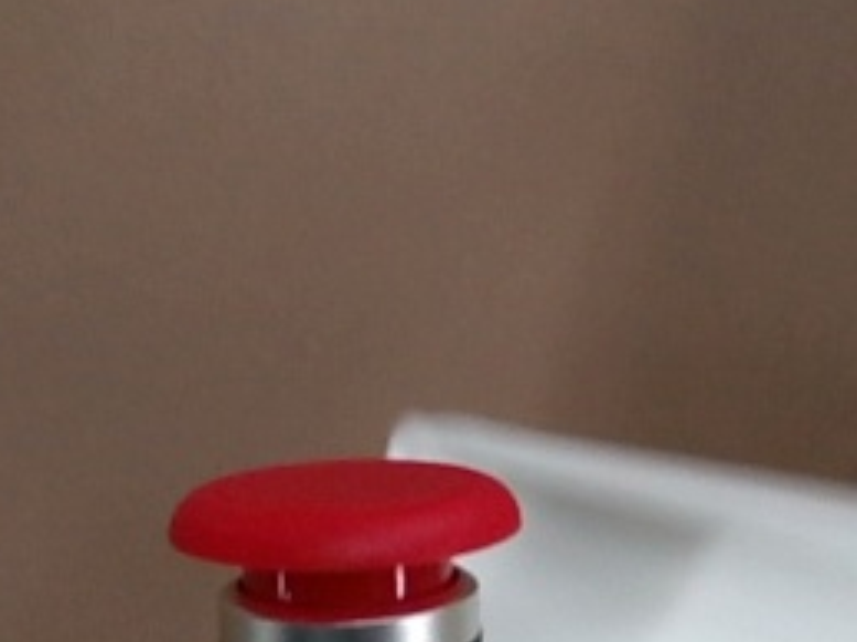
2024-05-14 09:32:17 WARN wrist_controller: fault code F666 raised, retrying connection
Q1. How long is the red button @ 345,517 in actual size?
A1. 1.5 inches

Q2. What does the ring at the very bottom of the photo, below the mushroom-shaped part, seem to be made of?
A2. It seems to be made of silver-coloured metal.

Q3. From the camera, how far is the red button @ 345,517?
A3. 5.4 inches

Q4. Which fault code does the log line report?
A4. The log line reports fault code F666.

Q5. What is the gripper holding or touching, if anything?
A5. Nothing that can be seen

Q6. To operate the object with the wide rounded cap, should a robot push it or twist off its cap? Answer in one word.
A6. Push

